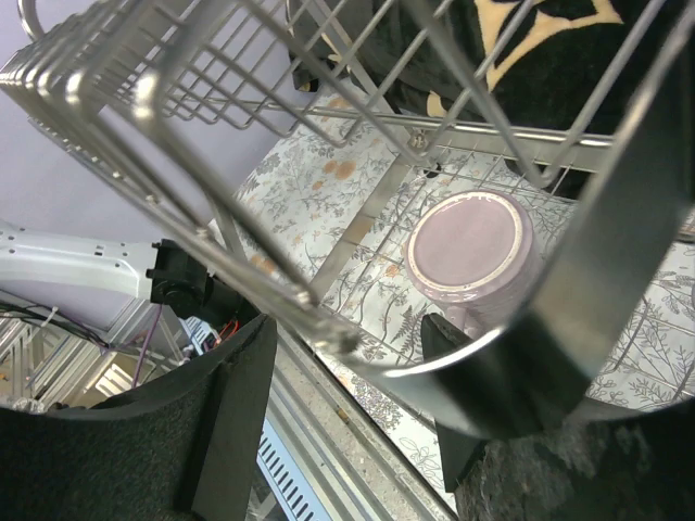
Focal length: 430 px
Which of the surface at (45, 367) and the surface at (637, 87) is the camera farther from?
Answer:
the surface at (45, 367)
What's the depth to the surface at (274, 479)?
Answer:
477 millimetres
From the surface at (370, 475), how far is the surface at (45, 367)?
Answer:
903 millimetres
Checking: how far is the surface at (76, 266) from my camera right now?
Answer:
513 millimetres
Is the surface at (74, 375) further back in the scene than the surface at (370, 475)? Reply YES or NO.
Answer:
YES
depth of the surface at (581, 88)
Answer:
388 millimetres
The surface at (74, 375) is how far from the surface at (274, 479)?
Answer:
620 millimetres
